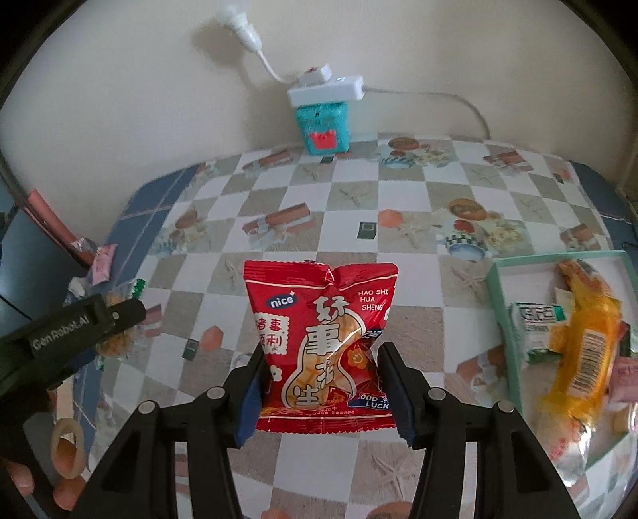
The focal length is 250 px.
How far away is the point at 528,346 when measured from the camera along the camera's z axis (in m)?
0.14

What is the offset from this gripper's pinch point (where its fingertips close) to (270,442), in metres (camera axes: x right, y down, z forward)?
(-0.047, 0.104, 0.047)

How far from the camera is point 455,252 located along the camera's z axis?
0.23 meters

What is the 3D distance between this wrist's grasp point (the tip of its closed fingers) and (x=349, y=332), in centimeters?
4.3

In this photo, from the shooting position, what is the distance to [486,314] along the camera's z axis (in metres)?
0.19

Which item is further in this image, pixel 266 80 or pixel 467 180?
pixel 266 80

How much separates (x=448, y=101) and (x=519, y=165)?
0.530 ft

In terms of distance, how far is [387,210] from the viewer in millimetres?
278

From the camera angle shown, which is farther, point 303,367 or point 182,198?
point 182,198

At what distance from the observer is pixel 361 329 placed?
3.60 inches

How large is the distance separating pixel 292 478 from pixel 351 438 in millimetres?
63

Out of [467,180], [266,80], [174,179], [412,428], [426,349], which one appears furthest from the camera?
[174,179]

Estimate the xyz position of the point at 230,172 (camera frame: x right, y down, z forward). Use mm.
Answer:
(-175, -206, 408)

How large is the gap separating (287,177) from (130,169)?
0.54 meters

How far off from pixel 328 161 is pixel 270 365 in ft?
1.14

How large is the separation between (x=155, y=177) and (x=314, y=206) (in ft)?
1.74

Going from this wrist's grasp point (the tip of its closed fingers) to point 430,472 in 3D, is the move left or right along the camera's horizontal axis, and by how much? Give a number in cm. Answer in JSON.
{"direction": "right", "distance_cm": 2.5}

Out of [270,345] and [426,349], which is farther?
[426,349]

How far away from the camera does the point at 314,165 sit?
0.36 meters

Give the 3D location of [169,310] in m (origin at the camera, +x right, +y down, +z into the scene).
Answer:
(-0.200, 0.038, 0.273)

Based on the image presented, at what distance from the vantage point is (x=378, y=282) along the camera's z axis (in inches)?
3.85

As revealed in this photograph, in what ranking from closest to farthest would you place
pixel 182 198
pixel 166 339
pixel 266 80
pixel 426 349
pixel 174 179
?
pixel 426 349
pixel 166 339
pixel 266 80
pixel 182 198
pixel 174 179

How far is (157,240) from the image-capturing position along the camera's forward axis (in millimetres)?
358

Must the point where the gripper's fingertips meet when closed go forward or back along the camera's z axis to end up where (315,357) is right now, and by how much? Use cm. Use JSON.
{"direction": "back", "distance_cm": 4.1}

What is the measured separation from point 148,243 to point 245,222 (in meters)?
0.22

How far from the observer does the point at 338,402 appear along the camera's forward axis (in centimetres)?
9.5

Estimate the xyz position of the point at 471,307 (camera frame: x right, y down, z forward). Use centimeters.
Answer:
(13.9, 2.4, 20.0)
